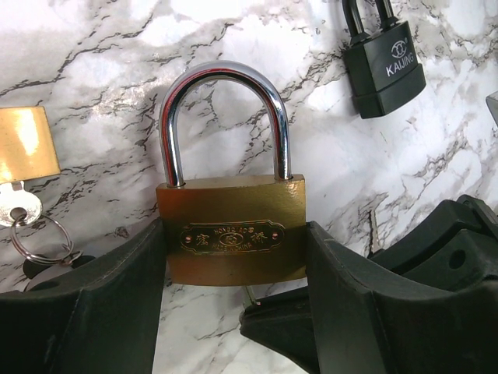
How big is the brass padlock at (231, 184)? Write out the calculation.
Actual span ≈ 9.8 cm
Endpoints: (231, 61), (231, 285)
Span in pixels = 285 - 61 = 224 px
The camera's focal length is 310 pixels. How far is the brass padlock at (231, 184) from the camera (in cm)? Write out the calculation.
Distance = focal length × actual span / span in pixels = 310 × 9.8 / 224 = 13.6 cm
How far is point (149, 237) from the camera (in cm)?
12.0
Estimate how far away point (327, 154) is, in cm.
21.0
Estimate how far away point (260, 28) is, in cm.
16.9
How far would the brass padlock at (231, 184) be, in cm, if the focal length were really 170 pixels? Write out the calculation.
Distance = focal length × actual span / span in pixels = 170 × 9.8 / 224 = 7.4 cm
